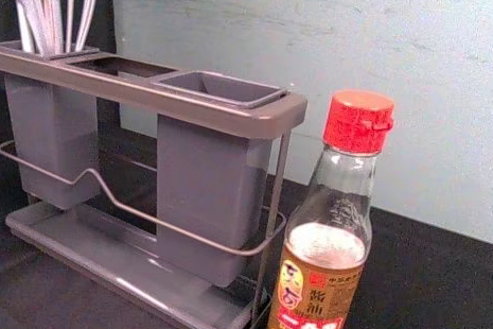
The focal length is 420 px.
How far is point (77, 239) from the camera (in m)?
0.366
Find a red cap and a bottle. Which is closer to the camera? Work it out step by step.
Red cap: pixel (358, 117), depth ≈ 19.1 cm
Bottle: pixel (329, 234), depth ≈ 22.1 cm
Comparison: 19.1 < 22.1
Closer: red cap
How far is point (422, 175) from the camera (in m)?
0.697
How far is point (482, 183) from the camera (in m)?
0.653
